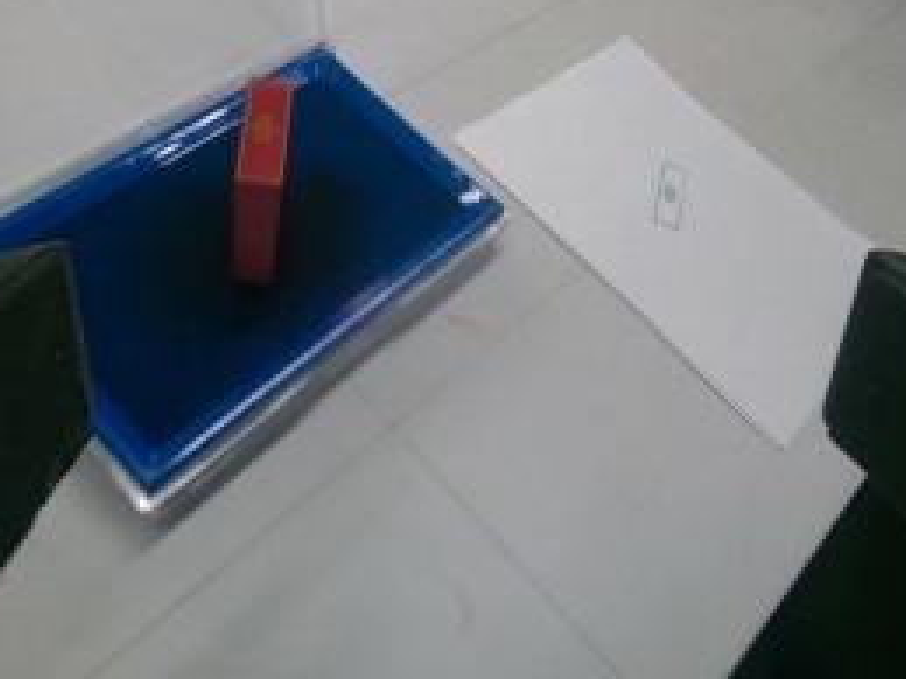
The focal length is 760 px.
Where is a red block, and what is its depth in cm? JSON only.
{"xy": [267, 92], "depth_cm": 18.2}
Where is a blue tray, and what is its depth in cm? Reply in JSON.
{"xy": [211, 351], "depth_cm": 19.2}
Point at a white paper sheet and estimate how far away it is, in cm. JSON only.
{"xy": [701, 232], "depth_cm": 26.9}
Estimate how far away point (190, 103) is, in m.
0.246
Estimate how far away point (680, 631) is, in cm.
20.0
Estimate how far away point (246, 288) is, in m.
0.203
